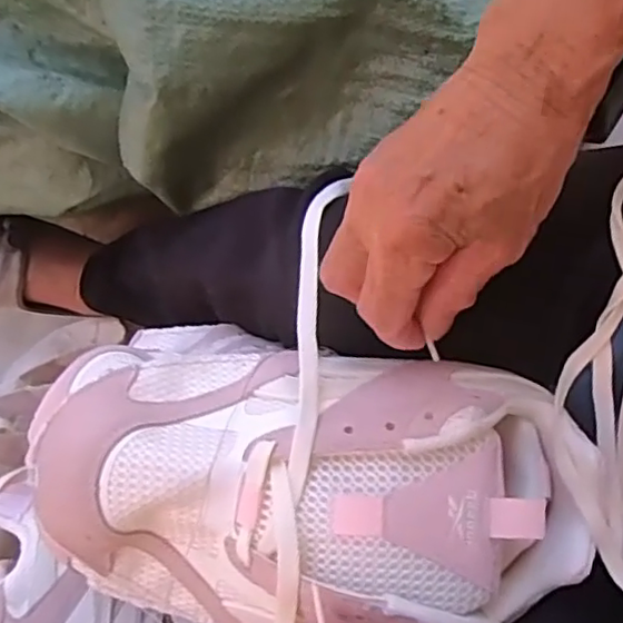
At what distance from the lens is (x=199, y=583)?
0.302m

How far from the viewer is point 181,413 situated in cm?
29.8

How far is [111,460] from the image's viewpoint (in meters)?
0.277

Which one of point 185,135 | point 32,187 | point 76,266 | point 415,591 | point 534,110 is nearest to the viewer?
point 534,110

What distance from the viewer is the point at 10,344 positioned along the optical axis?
74.4cm

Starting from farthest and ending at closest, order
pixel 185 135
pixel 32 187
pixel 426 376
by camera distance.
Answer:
pixel 32 187, pixel 185 135, pixel 426 376

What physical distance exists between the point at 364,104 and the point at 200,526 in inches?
12.96

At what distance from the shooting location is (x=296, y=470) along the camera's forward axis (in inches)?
10.78

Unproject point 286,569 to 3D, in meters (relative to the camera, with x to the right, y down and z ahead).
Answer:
(-0.010, 0.101, 0.269)

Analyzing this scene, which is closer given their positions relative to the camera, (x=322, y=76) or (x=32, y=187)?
(x=322, y=76)

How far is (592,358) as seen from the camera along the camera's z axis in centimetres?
30.2

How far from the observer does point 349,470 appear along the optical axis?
276 mm

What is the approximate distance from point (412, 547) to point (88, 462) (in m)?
0.132

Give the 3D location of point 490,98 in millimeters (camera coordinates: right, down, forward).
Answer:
(61, -73, 229)

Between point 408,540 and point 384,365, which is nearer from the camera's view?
point 408,540

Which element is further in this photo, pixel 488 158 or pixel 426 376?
pixel 426 376

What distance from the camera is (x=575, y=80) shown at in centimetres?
21.9

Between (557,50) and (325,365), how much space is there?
0.168m

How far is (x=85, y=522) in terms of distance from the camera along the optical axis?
0.290m

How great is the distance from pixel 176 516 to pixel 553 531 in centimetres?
16.4

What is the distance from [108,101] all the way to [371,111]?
184mm

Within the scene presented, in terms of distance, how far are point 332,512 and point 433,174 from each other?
0.447 ft

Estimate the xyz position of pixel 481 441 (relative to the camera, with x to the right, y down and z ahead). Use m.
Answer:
(0.070, 0.054, 0.279)
